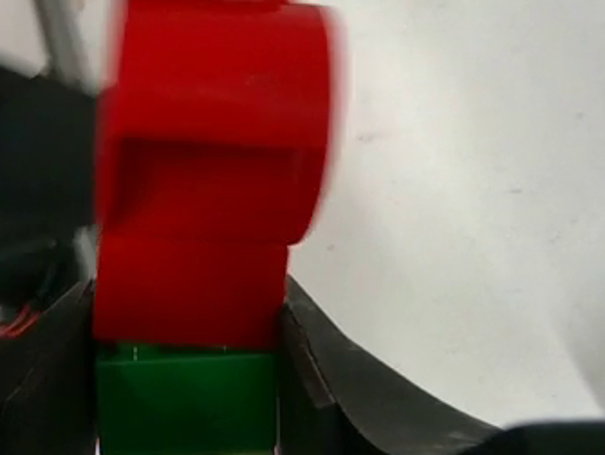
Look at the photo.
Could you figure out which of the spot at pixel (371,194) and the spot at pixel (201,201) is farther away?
The spot at pixel (371,194), by depth.

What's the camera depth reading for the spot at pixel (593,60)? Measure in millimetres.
359 mm or so.

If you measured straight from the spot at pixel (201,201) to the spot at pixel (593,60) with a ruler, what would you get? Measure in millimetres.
303 mm

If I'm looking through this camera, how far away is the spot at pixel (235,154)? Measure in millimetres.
Approximately 106 mm.

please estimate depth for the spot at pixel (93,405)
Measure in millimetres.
About 118 mm from the camera.

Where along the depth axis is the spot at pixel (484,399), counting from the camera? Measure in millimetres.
Looks like 346 mm.

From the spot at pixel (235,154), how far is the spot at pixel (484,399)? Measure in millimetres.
Estimated: 273 mm.

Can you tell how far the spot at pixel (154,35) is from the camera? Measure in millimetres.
Close to 98 mm.

